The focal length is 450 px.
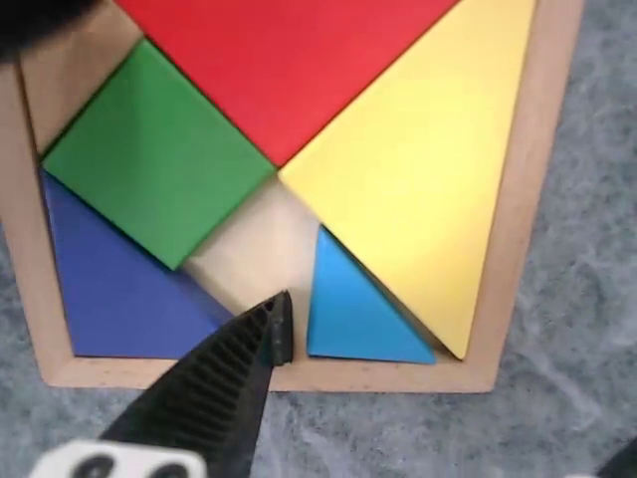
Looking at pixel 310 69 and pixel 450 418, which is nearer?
pixel 310 69

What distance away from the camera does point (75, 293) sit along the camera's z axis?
4.92 inches

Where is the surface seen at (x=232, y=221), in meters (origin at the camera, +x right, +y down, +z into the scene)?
(-0.027, -0.005, 0.128)

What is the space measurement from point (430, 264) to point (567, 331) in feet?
0.14

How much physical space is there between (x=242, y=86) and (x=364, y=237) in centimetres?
4.9

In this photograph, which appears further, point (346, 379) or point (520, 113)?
point (346, 379)

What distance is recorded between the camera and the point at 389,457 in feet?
0.46

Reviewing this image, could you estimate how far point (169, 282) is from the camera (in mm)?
125

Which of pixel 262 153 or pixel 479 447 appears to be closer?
pixel 262 153

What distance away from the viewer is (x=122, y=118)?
0.11 meters

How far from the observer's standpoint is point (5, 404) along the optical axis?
130mm

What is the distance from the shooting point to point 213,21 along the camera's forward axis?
4.16 inches

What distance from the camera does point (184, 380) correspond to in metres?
0.09

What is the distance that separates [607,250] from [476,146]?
1.77 inches

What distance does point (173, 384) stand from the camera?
92 mm

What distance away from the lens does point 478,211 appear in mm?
116

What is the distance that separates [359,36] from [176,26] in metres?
0.04

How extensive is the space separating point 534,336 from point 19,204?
144mm

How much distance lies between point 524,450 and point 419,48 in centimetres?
12.3

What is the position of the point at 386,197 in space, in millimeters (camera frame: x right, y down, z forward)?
(15, -11, 117)

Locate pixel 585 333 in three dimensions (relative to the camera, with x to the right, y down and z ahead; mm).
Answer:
(72, 26, 126)
